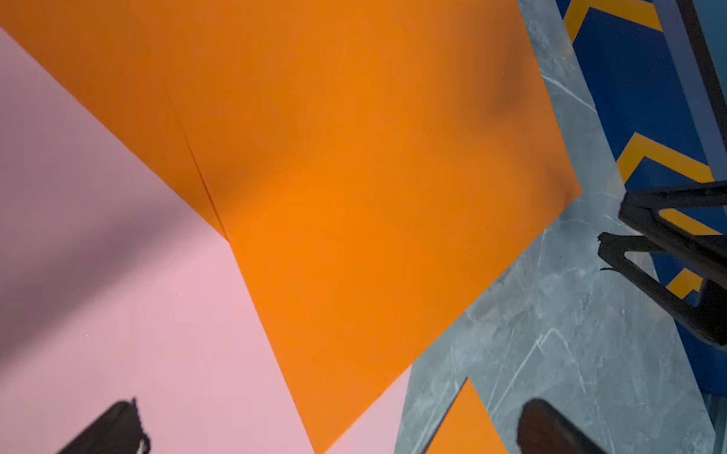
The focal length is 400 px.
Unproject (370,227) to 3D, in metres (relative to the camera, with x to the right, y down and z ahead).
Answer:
(0.002, 0.000, 0.203)

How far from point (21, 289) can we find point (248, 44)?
4.74 inches

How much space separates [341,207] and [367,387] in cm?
8.0

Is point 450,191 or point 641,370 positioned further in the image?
point 641,370

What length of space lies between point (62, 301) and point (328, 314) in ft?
0.333

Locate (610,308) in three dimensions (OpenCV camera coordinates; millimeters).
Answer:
(211, 64, 365)

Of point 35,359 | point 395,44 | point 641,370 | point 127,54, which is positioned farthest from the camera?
point 641,370

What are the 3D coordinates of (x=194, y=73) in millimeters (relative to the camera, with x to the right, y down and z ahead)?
(-68, -58, 152)

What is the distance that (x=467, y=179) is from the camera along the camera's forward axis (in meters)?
0.257

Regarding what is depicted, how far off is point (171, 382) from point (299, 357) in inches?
2.04

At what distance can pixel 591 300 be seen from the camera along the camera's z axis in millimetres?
345

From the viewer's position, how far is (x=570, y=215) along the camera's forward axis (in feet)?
1.115

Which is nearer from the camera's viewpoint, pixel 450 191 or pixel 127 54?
pixel 127 54

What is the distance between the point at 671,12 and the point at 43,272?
20.34 inches

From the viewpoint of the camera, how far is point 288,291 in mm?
170

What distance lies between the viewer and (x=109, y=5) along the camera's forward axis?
0.133 metres

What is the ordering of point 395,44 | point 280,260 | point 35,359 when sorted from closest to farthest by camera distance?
point 35,359 → point 280,260 → point 395,44

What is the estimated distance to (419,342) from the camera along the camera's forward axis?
0.711 feet

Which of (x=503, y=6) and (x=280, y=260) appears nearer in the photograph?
(x=280, y=260)

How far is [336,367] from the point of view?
0.182m

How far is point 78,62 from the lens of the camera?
126 millimetres

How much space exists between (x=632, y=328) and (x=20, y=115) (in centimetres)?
46.2

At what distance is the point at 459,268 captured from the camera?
0.797 feet
